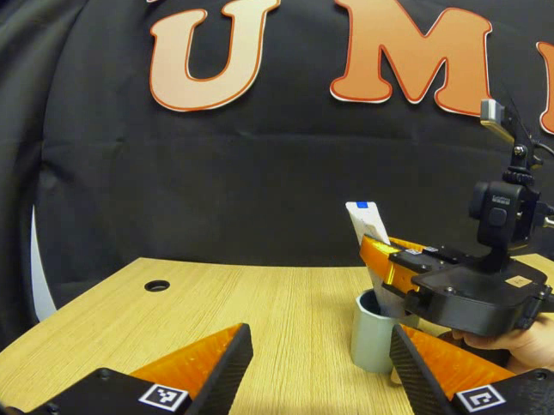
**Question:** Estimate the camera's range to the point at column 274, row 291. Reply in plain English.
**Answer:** About 531 mm from the camera.

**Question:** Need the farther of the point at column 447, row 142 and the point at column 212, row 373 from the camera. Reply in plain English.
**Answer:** I think the point at column 447, row 142.

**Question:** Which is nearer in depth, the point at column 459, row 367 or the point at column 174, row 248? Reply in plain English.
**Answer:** The point at column 459, row 367 is nearer the lens.

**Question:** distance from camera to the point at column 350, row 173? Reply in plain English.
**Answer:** About 562 mm.

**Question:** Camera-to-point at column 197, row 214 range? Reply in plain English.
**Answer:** Close to 633 mm.

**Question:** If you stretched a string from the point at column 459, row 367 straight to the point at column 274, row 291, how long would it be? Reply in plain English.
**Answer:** Looks like 475 mm.

